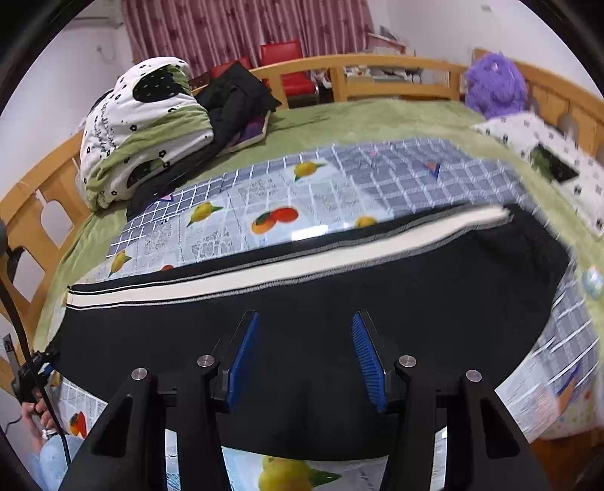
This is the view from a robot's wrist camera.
From the camera, how far is the spot at pixel x=260, y=218? Depth: 40.3 centimetres.
Depth of the spot at pixel x=293, y=105 from the viewer? Depth: 147.5 centimetres.
Kindly provide the distance between the spot at pixel x=376, y=99 and the spot at pixel x=293, y=105. Somewhere around 84.5 centimetres.
